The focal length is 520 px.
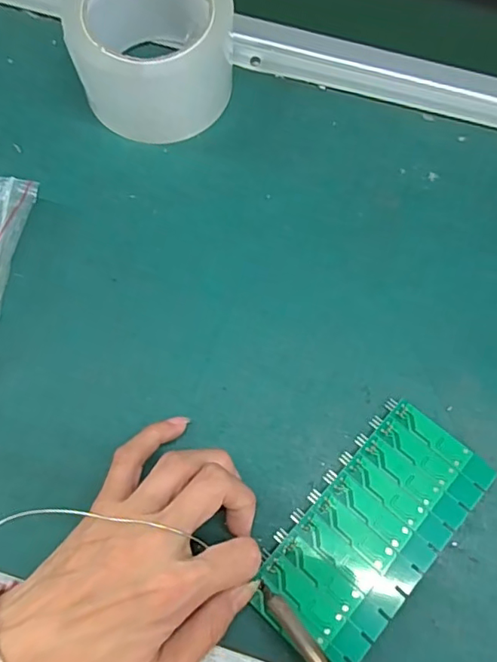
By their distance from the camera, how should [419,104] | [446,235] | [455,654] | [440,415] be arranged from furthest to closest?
[419,104], [446,235], [440,415], [455,654]

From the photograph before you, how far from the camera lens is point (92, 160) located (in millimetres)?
364

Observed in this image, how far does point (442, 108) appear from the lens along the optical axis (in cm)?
38.8

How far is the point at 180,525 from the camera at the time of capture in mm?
243

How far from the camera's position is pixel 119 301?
0.320 metres

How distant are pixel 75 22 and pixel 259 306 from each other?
0.208 metres

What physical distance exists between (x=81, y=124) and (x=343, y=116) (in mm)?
188

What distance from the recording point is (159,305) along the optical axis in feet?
1.058

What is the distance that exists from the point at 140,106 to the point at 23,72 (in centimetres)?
10.2

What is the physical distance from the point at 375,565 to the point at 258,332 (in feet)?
0.468

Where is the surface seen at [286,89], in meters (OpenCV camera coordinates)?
(0.027, -0.177, 0.386)

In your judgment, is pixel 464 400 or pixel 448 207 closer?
pixel 464 400

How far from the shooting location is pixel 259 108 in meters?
0.378

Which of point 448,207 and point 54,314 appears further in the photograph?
point 448,207

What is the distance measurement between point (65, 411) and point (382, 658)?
0.214 metres

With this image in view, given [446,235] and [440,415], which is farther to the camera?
[446,235]

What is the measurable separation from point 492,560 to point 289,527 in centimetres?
11.1

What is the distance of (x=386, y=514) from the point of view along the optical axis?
11.06 inches

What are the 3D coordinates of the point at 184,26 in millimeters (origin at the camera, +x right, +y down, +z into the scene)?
(-46, -219, 377)

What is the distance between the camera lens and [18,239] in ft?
1.045

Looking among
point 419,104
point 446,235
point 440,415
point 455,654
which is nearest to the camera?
point 455,654

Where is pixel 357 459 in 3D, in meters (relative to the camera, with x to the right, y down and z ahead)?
(0.061, 0.072, 0.293)

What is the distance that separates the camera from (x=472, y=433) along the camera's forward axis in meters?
0.305
